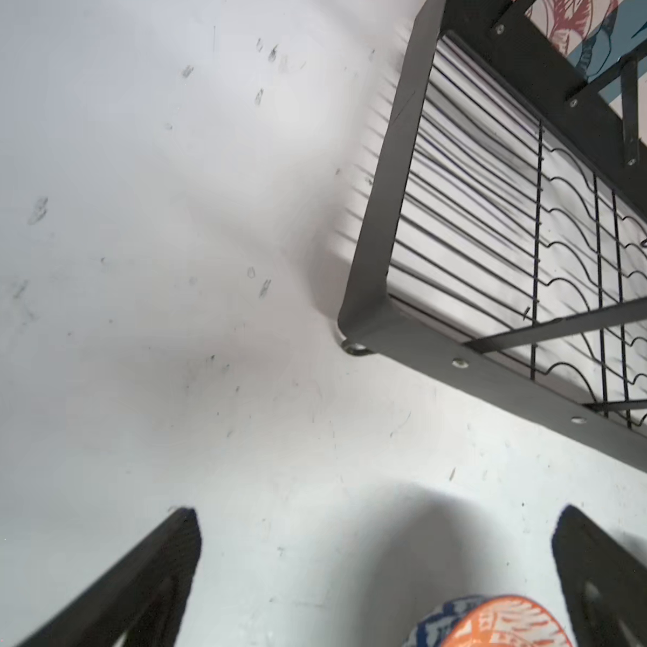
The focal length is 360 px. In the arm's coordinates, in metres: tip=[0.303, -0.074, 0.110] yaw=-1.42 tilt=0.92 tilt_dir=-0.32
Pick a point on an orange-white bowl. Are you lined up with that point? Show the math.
Orange-white bowl: pixel (508, 624)
Going straight down, the gripper lands at: (263, 490)
Offset right in the picture ≈ 0.116 m
Offset up in the picture ≈ -0.061 m
Picture right, in the arm's axes = (cos(yaw), sin(yaw)) = (cos(-1.42), sin(-1.42)) = (0.150, -0.989)
Picture up, in the arm's axes = (-sin(yaw), cos(yaw)) = (0.989, 0.150)
Move = offset right × picture right + offset up × picture up = 0.116 × (0.150, -0.989) + (-0.061) × (0.989, 0.150) = (-0.043, -0.124) m
New position = tip + move = (0.303, -0.074) + (-0.043, -0.124) = (0.260, -0.198) m
Length of the move = √((-0.043)² + (-0.124)²) = 0.131 m
Lined up (within 0.02 m)? 0.131 ≥ 0.02, so no
